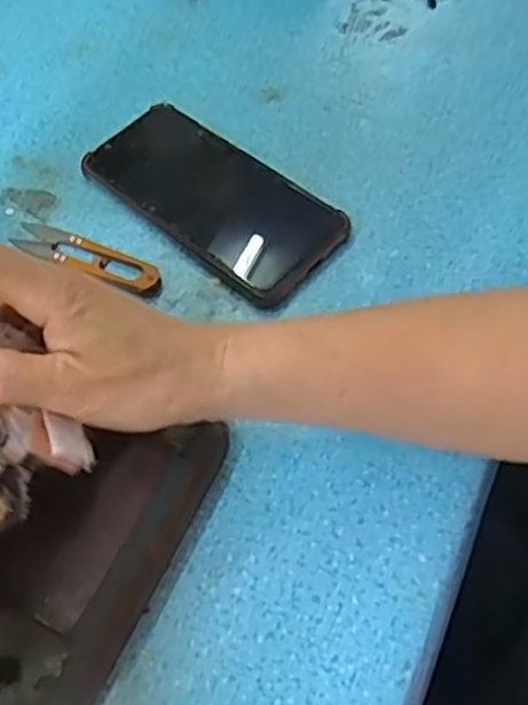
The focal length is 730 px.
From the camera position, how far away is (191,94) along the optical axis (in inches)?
19.70

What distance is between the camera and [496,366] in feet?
0.992

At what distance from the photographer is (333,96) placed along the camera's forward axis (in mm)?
496

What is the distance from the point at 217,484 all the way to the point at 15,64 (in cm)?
36.5

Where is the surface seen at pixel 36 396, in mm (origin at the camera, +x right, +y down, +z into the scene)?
(-85, 16, 270)

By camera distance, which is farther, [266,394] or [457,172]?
[457,172]

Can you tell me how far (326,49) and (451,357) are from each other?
0.316 meters

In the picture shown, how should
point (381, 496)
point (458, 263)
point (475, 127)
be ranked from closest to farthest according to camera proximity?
point (381, 496), point (458, 263), point (475, 127)

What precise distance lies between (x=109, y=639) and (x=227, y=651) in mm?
50

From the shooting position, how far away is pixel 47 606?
292 mm

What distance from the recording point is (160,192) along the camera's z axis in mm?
452

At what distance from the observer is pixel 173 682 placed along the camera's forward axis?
319 millimetres

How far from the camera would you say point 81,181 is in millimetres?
461

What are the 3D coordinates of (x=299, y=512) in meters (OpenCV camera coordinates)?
(0.015, 0.072, 0.352)

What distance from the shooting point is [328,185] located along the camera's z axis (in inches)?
17.87

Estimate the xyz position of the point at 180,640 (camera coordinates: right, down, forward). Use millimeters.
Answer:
(-36, 121, 327)

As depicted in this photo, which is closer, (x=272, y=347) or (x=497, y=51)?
(x=272, y=347)

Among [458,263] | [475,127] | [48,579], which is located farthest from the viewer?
[475,127]

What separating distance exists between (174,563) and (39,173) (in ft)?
0.886

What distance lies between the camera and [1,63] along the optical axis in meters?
0.524

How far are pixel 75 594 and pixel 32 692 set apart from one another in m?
0.038

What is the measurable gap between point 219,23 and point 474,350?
368 millimetres

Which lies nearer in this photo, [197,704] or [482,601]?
[197,704]
